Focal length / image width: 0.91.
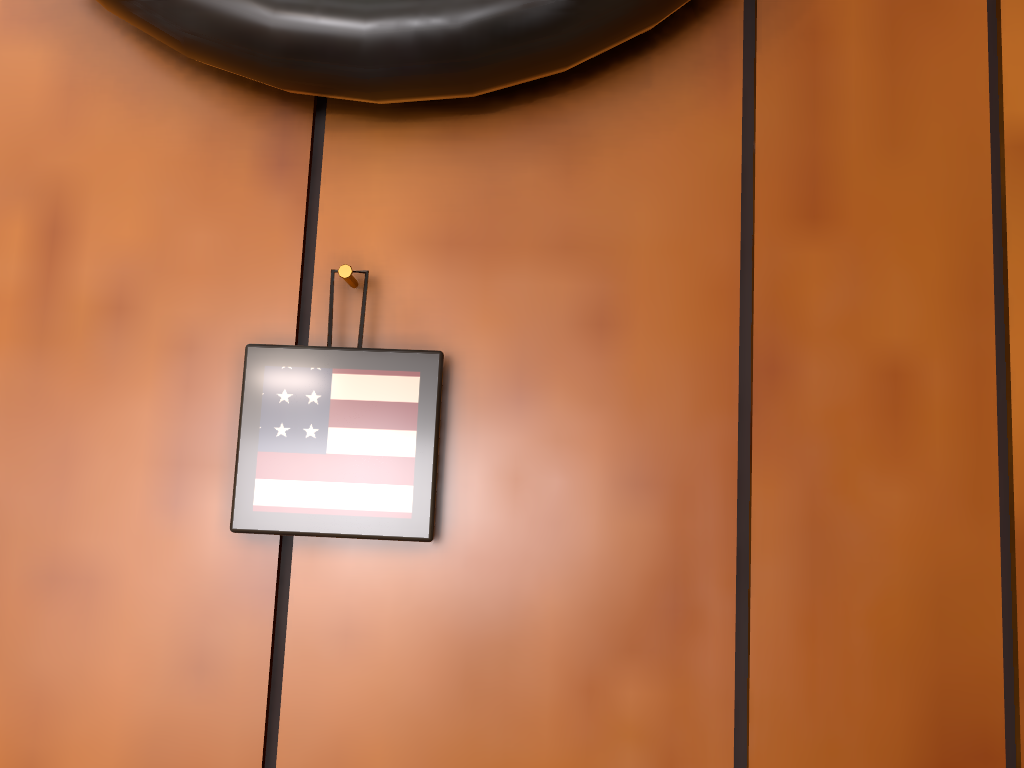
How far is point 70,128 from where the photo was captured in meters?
0.400

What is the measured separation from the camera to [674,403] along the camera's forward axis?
0.371 meters

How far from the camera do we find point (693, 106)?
0.388m

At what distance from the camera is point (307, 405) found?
0.367 metres

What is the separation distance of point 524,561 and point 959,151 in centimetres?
24.2

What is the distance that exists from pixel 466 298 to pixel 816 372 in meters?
0.143

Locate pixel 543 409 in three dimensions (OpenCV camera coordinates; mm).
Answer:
(13, 10, 374)

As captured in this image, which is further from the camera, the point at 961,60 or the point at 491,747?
the point at 961,60

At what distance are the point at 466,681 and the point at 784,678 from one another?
12.1 centimetres

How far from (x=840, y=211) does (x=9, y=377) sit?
1.142ft

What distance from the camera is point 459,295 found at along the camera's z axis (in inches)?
15.03

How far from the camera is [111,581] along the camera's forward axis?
0.373 metres

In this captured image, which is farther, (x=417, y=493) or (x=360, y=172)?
(x=360, y=172)

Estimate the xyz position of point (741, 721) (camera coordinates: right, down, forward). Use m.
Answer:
(0.088, 0.129, 0.357)

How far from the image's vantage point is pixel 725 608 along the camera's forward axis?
0.360 m

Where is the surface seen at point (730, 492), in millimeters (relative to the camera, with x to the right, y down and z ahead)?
(86, 43, 365)

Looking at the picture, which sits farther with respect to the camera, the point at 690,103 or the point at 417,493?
the point at 690,103

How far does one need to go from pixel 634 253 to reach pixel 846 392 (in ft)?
0.330

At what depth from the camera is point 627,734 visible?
1.164ft

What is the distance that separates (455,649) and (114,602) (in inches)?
5.42

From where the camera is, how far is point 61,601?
14.67 inches
